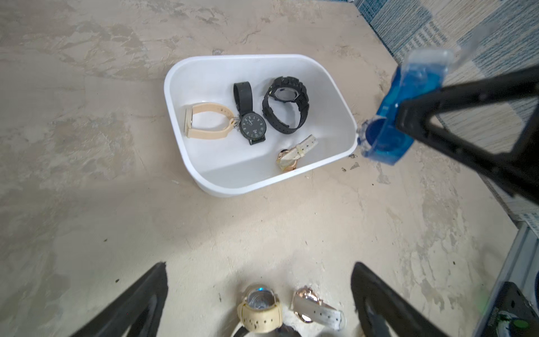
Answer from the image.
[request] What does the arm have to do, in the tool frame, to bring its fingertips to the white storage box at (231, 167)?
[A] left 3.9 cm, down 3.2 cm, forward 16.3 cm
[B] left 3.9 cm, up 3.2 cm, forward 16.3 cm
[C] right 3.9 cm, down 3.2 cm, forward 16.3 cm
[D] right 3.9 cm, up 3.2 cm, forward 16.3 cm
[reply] [A]
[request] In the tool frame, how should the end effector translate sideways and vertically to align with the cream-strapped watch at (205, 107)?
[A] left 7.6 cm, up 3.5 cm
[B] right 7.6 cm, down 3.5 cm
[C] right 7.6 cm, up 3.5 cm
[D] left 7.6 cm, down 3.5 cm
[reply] [A]
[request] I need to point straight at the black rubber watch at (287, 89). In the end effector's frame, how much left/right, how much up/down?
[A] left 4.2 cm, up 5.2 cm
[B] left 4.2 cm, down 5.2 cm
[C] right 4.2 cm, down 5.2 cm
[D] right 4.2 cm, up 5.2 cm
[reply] [D]
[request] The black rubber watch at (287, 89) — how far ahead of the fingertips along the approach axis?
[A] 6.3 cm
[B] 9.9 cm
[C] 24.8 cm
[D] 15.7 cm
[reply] [C]
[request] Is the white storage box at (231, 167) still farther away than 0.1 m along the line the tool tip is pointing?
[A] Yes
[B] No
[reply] [A]
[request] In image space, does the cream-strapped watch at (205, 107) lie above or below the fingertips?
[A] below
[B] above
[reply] [B]
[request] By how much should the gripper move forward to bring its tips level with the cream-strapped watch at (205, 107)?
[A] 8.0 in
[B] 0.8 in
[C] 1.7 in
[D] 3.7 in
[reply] [A]
